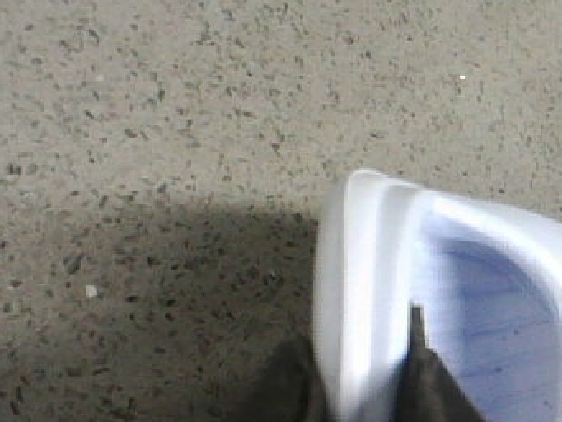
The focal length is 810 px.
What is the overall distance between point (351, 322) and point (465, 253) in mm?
53

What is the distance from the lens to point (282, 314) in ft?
0.74

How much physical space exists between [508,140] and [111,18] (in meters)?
0.16

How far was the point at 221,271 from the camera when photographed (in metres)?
0.22

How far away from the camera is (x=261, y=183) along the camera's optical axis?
0.23m

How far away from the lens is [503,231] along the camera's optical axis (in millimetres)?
158

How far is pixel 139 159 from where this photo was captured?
21.6 cm

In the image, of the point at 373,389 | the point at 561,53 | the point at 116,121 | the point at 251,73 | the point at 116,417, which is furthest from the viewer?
the point at 561,53

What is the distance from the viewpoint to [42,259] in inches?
7.60

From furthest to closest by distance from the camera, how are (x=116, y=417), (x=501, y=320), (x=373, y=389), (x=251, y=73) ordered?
(x=251, y=73) → (x=116, y=417) → (x=501, y=320) → (x=373, y=389)

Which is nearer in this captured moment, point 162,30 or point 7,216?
point 7,216

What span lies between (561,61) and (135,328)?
0.23 m

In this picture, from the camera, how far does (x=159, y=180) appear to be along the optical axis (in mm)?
217

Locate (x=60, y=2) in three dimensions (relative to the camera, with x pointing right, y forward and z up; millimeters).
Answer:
(-56, 217, 54)

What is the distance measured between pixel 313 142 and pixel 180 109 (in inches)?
1.77

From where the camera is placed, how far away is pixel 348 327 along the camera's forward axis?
0.395 feet

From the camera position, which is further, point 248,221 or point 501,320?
point 248,221

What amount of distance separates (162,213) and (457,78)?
0.14m

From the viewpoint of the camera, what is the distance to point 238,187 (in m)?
0.23

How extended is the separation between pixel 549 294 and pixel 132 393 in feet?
0.33

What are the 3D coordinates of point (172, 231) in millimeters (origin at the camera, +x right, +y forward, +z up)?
(-28, 214, -5)

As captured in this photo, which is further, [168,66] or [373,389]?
[168,66]

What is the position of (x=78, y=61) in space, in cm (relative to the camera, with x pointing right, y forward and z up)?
(-5.1, 21.5, 3.8)
